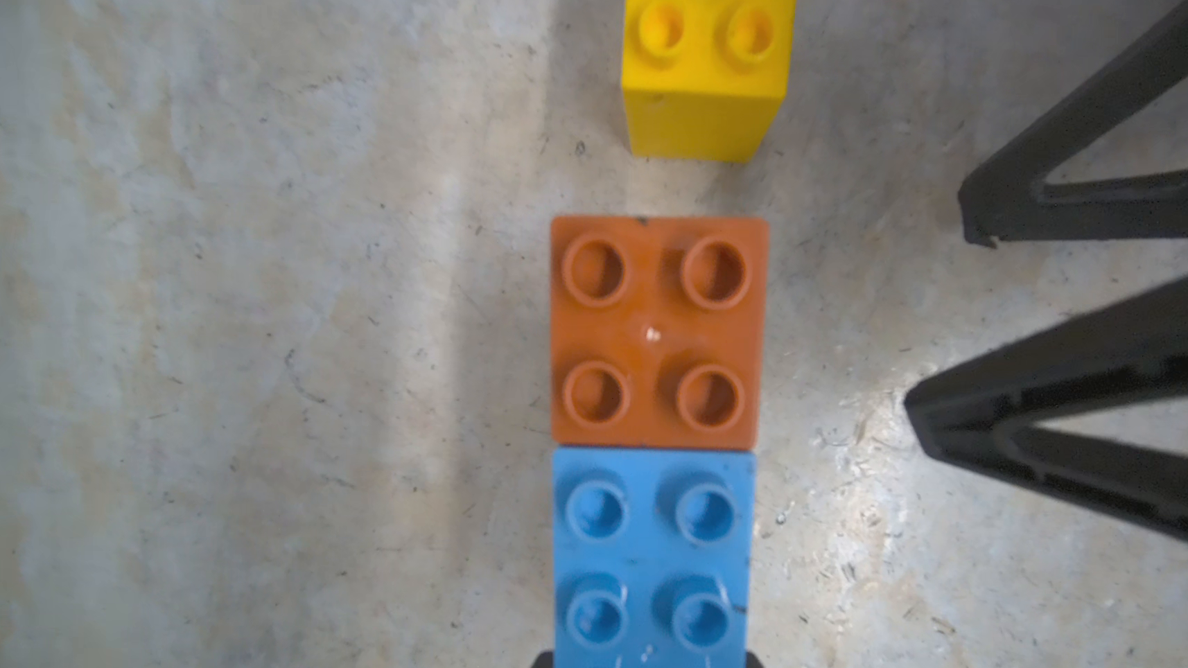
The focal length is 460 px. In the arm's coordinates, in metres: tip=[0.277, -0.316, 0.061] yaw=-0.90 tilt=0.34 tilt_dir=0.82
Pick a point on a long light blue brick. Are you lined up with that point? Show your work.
Long light blue brick: at (652, 580)
Where the gripper would land: (629, 659)
Error right in the image ≈ 0.005 m
Error up in the image ≈ 0.028 m
Image right, in the arm's axes = (cos(yaw), sin(yaw)) = (cos(-0.90), sin(-0.90)) = (0.622, -0.783)
Image up, in the arm's axes = (-sin(yaw), cos(yaw)) = (0.783, 0.622)
Move = error right × image right + error up × image up = 0.005 × (0.622, -0.783) + 0.028 × (0.783, 0.622) = (0.025, 0.014) m
New position = tip + move = (0.277, -0.316) + (0.025, 0.014) = (0.302, -0.302) m
Length of the move = √(0.025² + 0.014²) = 0.029 m
Lined up (within 0.02 m)? 0.029 ≥ 0.02, so no
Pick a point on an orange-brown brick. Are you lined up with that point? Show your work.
Orange-brown brick: at (660, 332)
Where the gripper would land: (629, 659)
Error right in the image ≈ 0.006 m
Error up in the image ≈ 0.062 m
Image right, in the arm's axes = (cos(yaw), sin(yaw)) = (cos(-0.90), sin(-0.90)) = (0.622, -0.783)
Image up, in the arm's axes = (-sin(yaw), cos(yaw)) = (0.783, 0.622)
Move = error right × image right + error up × image up = 0.006 × (0.622, -0.783) + 0.062 × (0.783, 0.622) = (0.052, 0.034) m
New position = tip + move = (0.277, -0.316) + (0.052, 0.034) = (0.329, -0.282) m
Length of the move = √(0.052² + 0.034²) = 0.062 m
Lined up (within 0.02 m)? 0.062 ≥ 0.02, so no
